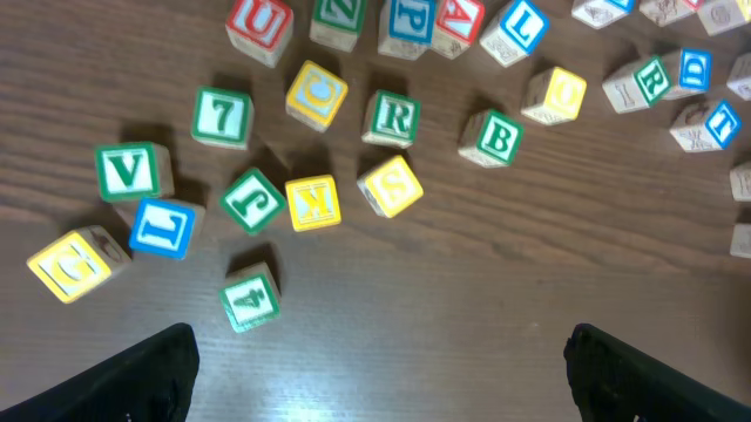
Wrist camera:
<question>If I poke the blue-lettered cube at (x=168, y=222) on its right side, will it slide toward the centre of the photo?
A) yes
B) no</question>
<answer>B) no</answer>
<question>A person stands opposite the camera, facing it. Is 'reach right from the block at (x=85, y=258)' the right advice for getting the yellow cube at (x=311, y=192)?
A) yes
B) no</question>
<answer>B) no</answer>
<question>To grab the yellow cube at (x=311, y=192) from the side while staying clear of the block at (x=85, y=258), approach from its right or left side, camera's view?
A) left
B) right</question>
<answer>B) right</answer>
